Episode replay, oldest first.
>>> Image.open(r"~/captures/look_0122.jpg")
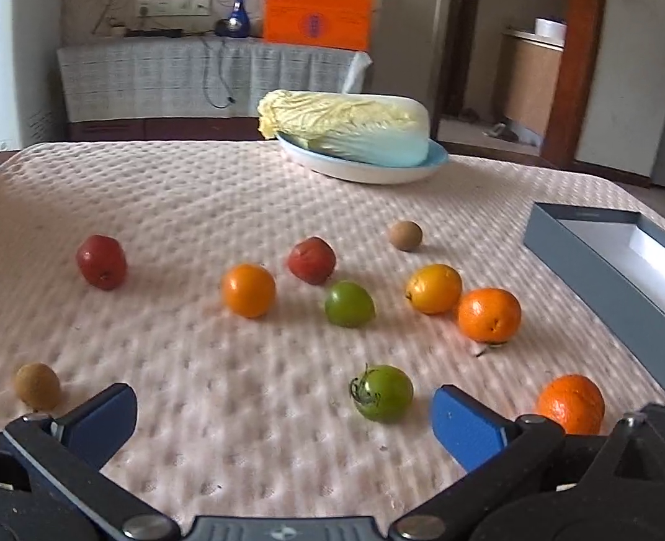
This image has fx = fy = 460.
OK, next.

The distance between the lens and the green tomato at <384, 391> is 20.2 cm.
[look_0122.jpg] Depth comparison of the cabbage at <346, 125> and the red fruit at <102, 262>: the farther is the cabbage.
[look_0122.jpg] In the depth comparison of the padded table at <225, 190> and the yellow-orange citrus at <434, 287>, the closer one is the yellow-orange citrus.
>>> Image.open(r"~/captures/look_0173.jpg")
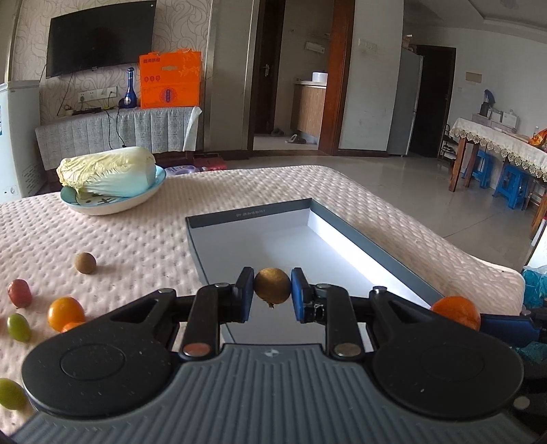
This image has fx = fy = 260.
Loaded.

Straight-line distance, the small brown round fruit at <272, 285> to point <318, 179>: 43.6 cm.
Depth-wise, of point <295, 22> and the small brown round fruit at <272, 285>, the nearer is the small brown round fruit at <272, 285>.
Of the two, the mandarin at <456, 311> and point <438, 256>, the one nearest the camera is the mandarin at <456, 311>.
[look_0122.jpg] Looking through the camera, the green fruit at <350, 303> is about 26.8 cm away.
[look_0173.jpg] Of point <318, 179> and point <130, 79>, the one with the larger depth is point <130, 79>.
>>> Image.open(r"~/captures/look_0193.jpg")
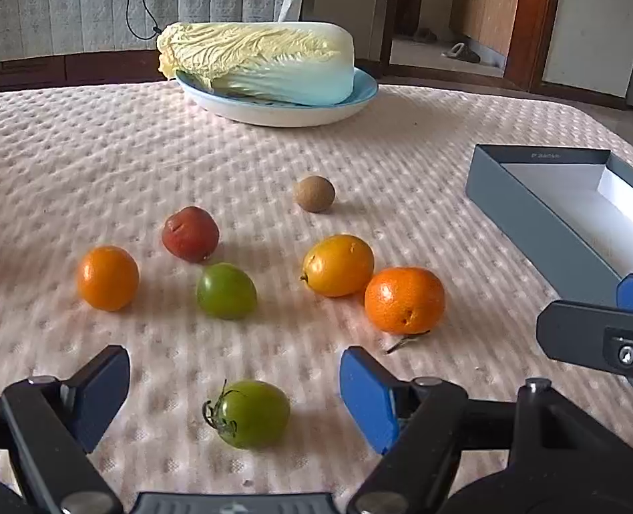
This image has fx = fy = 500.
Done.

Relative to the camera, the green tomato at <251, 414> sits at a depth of 17.4 cm.
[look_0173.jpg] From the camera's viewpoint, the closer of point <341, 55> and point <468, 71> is point <341, 55>.
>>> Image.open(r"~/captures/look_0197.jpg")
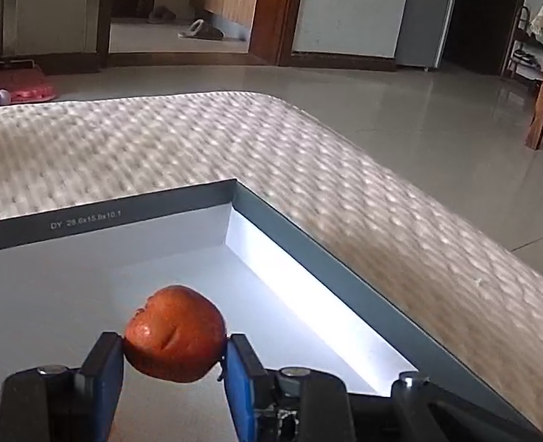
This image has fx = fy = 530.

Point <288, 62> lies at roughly 268.2 cm from the camera.
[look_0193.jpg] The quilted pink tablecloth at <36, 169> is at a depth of 33.4 cm.
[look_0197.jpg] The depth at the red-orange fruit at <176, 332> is 14.5 cm.
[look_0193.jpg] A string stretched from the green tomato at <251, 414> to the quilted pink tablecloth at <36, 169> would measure 27.8 cm.
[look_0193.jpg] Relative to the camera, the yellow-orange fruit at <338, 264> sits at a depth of 25.1 cm.
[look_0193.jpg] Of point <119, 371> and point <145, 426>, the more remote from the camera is point <145, 426>.
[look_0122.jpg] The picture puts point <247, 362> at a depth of 23.8 cm.
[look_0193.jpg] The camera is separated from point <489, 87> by 249.2 cm.
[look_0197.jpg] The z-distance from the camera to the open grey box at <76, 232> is 24.9 cm.
